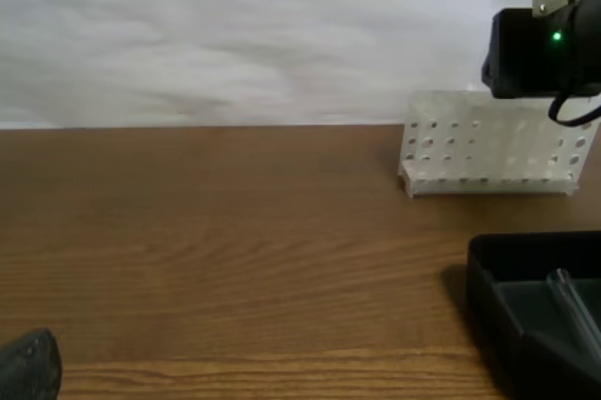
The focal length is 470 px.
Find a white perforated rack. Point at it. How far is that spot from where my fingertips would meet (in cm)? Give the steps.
Where the fingertips would meet: at (284, 359), depth ~ 9.7 cm
White perforated rack: at (485, 145), depth ~ 45.8 cm
Ahead = object depth - fingertip depth = 45.8 - 9.7 = 36.1 cm
Right of the fingertips ~ 19.9 cm
Down from the fingertips ~ -7.8 cm
Total distance = sqrt(ahead**2 + right**2 + down**2) = sqrt(36.1**2 + 19.9**2 + (-7.8)**2) = 42.0 cm
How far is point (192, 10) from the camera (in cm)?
56.2
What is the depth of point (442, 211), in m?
0.46
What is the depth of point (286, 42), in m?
0.59
